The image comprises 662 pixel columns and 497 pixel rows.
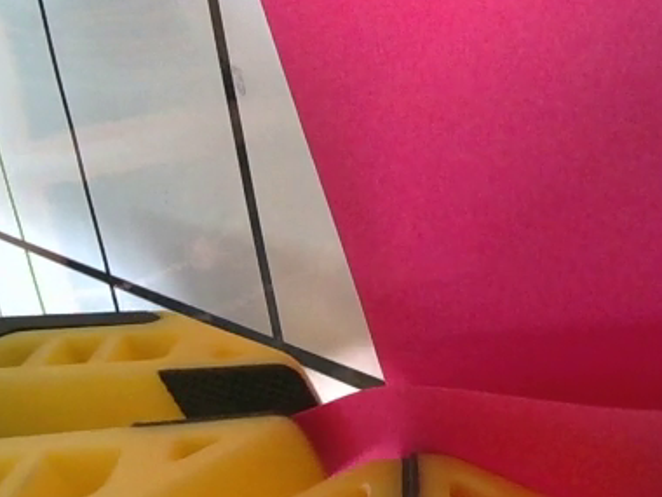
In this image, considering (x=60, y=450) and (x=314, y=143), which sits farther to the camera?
(x=314, y=143)

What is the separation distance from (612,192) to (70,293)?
23.7 cm

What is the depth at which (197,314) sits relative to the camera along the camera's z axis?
0.18 metres

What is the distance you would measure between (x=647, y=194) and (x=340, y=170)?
2.10 inches

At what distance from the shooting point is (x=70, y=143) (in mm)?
220

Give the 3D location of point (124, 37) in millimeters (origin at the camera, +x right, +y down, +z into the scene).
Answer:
(-48, -50, 166)

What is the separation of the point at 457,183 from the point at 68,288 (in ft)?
0.70

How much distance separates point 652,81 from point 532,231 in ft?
0.08

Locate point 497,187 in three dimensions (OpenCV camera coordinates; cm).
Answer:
(2.1, -0.8, 8.6)

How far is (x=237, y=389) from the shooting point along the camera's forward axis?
109 millimetres

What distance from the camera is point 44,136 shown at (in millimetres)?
241

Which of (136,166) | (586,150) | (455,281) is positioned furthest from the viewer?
(136,166)

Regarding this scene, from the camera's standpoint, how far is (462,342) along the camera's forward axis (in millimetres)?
99

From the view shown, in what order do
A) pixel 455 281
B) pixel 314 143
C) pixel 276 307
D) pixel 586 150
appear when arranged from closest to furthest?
1. pixel 586 150
2. pixel 455 281
3. pixel 314 143
4. pixel 276 307

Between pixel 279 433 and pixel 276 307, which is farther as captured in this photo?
pixel 276 307

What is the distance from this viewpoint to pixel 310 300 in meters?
0.13

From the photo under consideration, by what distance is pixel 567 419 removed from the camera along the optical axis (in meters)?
0.07

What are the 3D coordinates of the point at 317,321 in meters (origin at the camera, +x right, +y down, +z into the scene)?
(-0.002, 0.014, 0.134)

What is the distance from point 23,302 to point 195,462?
0.944 ft

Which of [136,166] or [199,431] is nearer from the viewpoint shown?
[199,431]

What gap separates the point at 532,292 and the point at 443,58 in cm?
3.2

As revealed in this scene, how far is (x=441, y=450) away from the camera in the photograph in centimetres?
8.7

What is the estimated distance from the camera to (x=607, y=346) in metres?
0.08
